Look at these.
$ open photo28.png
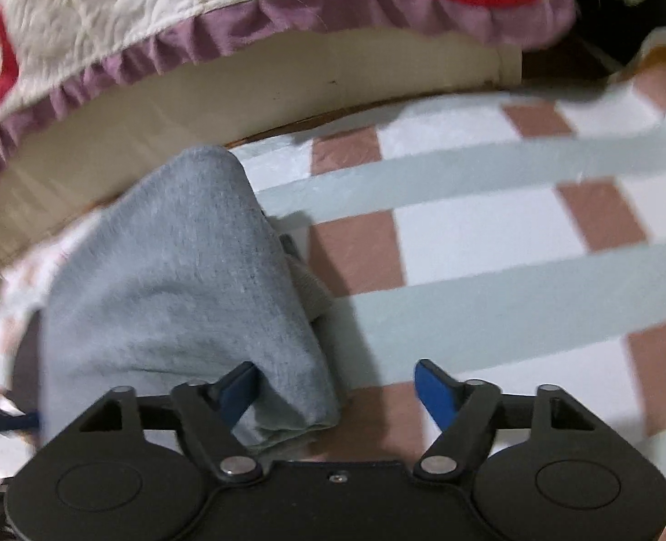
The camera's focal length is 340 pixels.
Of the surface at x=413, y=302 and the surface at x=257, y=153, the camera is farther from the surface at x=257, y=153.
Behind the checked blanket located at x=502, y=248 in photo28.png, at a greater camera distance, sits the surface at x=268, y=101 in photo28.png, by 6 inches.
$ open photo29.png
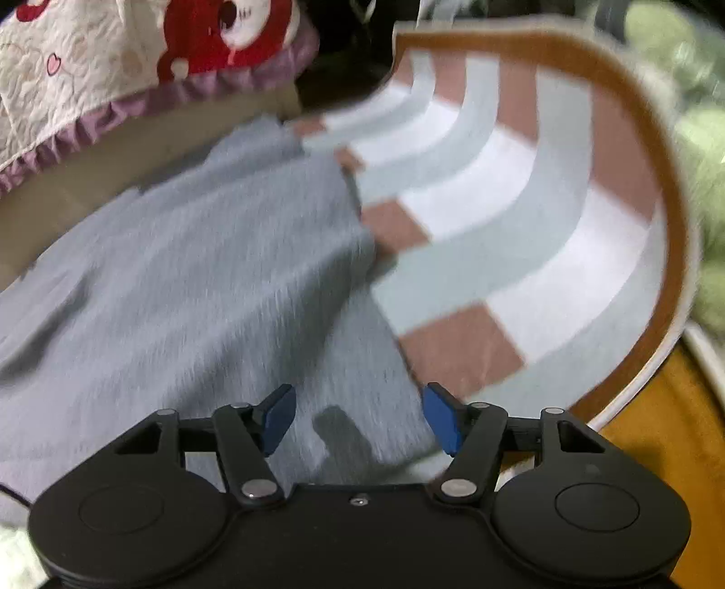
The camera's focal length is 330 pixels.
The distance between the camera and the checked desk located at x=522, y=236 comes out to 9 inches.
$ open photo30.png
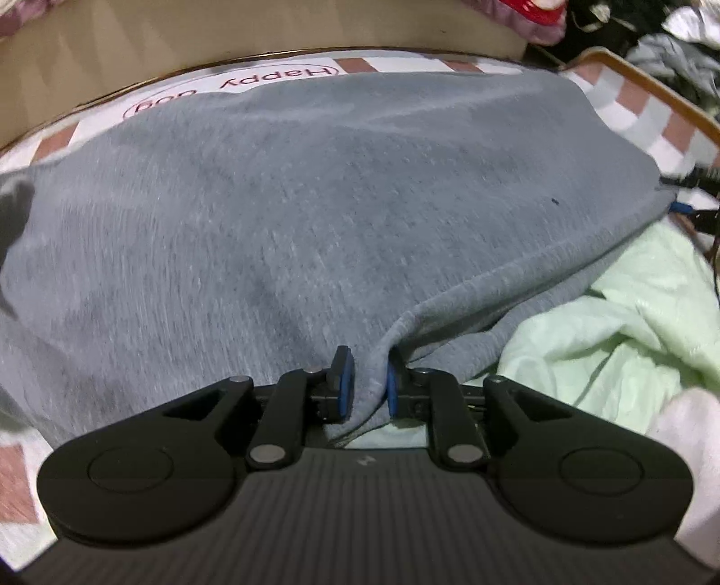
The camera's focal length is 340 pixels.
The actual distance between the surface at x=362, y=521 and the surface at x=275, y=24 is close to 20 inches.
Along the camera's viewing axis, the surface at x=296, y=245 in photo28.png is 9 inches out.
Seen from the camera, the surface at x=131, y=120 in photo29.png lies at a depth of 14 inches.
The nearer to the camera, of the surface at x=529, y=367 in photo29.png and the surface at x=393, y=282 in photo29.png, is the surface at x=529, y=367 in photo29.png.
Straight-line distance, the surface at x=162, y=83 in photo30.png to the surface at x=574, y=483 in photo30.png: 20 inches.
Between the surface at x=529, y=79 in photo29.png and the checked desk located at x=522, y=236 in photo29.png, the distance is 5 inches.
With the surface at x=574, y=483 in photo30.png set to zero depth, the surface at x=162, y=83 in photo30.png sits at 11 inches.
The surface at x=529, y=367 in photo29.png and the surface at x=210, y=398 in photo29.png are 8 inches apart.
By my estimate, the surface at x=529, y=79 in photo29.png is 7 inches from the camera.
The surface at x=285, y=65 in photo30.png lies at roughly 14 inches from the camera.
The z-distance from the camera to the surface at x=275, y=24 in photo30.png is 13 inches.
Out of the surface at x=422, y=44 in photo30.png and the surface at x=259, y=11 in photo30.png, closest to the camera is the surface at x=259, y=11 in photo30.png.
